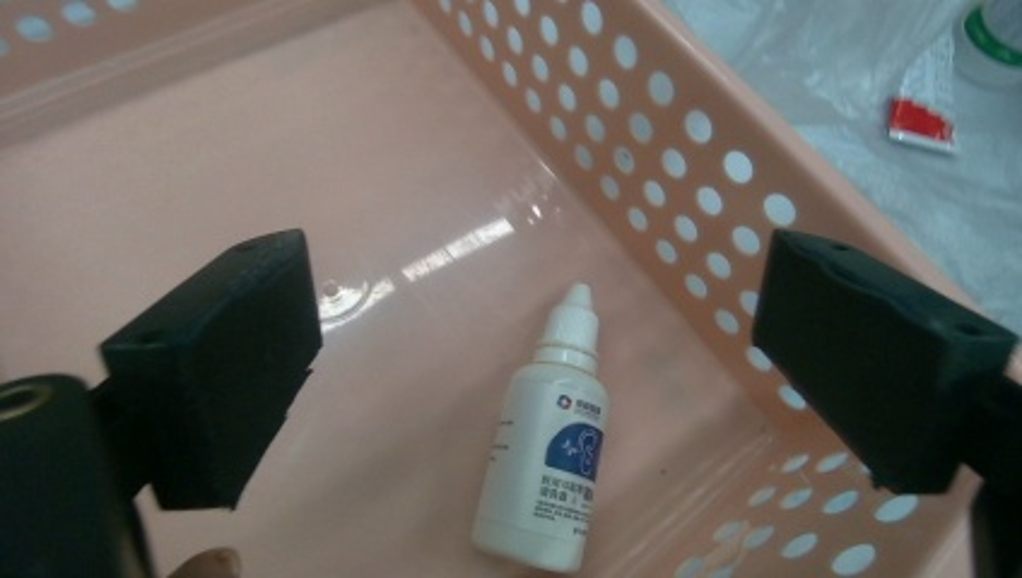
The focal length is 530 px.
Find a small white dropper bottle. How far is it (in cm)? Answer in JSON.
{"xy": [543, 470], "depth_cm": 13.8}
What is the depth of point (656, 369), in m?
0.183
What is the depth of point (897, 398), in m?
0.067
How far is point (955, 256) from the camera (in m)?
0.211
